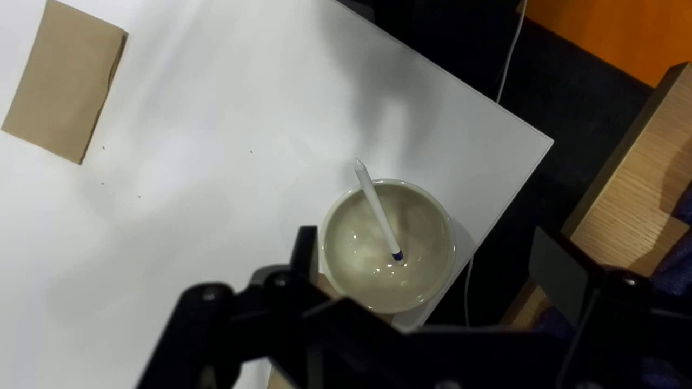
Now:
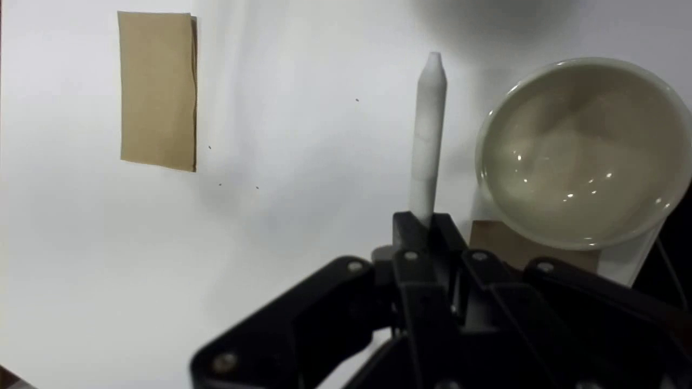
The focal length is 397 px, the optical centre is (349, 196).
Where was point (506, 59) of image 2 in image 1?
[366, 160]
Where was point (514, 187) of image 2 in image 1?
[346, 255]
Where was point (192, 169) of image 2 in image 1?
[78, 162]
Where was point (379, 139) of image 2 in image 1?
[259, 188]
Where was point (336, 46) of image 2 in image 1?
[245, 105]
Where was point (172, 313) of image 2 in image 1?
[5, 292]
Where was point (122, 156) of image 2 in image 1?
[3, 127]
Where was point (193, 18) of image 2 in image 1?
[125, 34]
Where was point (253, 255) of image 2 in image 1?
[115, 255]
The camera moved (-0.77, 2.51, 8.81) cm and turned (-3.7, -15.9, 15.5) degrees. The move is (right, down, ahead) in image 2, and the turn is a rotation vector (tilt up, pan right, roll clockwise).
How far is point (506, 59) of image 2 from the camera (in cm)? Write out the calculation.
Match in image 1: (366, 160)
Lens distortion: small
With the camera's turn undone = (366, 160) rotated by (3.7, 15.9, -15.5) degrees = (465, 113)
Parallax in y = 113 − 59 = 54 px
Pixels from centre = 113 − 196 = -83 px
Depth = (focal length × move down − pixels from centre × move ahead) / parallax = (397 × 2.51 − (-83) × 8.81) / 54 = (996.47 − (-731.23)) / 54 = 1727.7 / 54 = 32.0 cm
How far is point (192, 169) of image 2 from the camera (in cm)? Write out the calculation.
Match in image 1: (78, 162)
Lens distortion: small
With the camera's turn undone = (78, 162) rotated by (3.7, 15.9, -15.5) degrees = (213, 193)
Parallax in y = 193 − 169 = 24 px
Pixels from centre = 193 − 196 = -3 px
Depth = (focal length × move down − pixels from centre × move ahead) / parallax = (397 × 2.51 − (-3) × 8.81) / 24 = (996.47 − (-26.43)) / 24 = 1022.9 / 24 = 42.6 cm
